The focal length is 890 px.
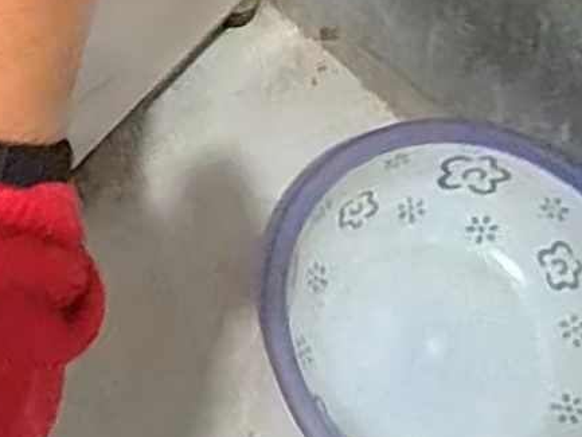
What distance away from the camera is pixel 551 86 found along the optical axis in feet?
2.57

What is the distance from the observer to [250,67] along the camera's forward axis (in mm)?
864

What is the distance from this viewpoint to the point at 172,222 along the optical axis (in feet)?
2.67

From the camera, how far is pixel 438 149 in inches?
30.83

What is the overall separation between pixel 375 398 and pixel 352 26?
35.7cm

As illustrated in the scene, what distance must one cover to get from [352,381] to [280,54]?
316 mm

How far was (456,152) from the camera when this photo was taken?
79.0cm

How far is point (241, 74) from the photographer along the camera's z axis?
0.86m

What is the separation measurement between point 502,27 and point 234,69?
0.802ft

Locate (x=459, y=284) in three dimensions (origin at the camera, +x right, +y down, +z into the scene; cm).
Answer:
(14.5, 5.6, 84.4)

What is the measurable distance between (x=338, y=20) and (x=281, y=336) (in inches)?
13.93

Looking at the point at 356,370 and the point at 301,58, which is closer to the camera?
the point at 356,370

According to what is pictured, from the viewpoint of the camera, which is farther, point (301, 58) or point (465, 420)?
point (301, 58)

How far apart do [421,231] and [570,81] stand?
180 millimetres

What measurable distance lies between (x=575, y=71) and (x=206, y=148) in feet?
1.03

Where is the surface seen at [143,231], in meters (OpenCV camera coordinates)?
(-0.135, 0.013, 0.811)

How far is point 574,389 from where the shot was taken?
31.68 inches

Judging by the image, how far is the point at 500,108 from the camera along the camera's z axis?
83.5 cm

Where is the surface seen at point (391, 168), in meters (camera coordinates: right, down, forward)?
(0.083, -0.043, 0.782)

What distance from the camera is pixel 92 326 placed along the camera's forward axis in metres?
0.27
